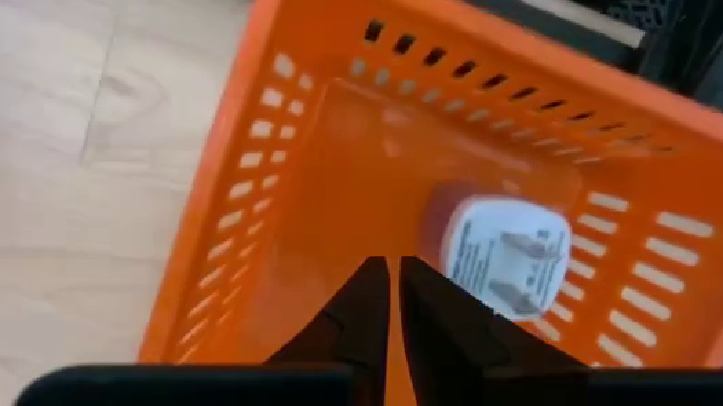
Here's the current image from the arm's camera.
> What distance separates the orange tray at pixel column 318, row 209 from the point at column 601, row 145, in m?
About 0.080 m
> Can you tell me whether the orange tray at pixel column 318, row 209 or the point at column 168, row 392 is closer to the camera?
The point at column 168, row 392
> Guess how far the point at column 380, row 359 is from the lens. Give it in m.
About 0.062 m
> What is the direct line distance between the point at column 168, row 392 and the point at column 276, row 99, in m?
About 0.076 m
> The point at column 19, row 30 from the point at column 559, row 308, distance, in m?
About 0.181 m
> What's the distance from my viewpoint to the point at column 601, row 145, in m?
About 0.115 m
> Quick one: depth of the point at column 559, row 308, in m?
About 0.137 m
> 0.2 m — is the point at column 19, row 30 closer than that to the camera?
Yes
